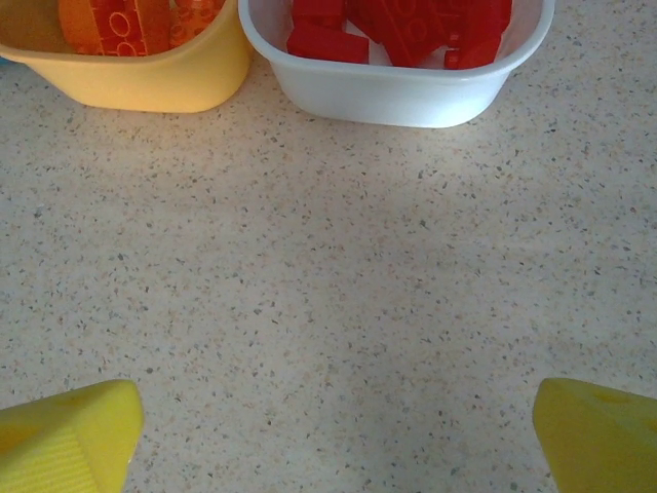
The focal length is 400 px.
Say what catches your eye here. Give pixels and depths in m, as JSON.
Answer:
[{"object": "white tray", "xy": [395, 91], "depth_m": 0.210}]

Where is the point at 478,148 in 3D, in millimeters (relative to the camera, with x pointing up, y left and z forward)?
(64, -93, 250)

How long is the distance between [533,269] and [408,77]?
12.6 cm

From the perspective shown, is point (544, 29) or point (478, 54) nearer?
point (544, 29)

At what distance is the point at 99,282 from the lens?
250 millimetres

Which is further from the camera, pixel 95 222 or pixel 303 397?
pixel 95 222

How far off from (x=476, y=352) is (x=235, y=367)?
134mm

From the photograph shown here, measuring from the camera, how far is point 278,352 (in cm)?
22.7

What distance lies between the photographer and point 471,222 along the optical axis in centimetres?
23.7

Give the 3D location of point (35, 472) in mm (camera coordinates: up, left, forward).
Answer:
(-35, 46, 63)

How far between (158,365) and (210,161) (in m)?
0.132

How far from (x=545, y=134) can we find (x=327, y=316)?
0.576 feet

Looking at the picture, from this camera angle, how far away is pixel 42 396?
0.778 feet

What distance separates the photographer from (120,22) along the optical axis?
0.789ft

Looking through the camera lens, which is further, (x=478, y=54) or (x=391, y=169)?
(x=391, y=169)

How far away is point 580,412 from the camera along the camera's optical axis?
77 millimetres

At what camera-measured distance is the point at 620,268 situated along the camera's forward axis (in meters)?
0.221

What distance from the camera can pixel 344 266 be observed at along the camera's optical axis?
237 mm
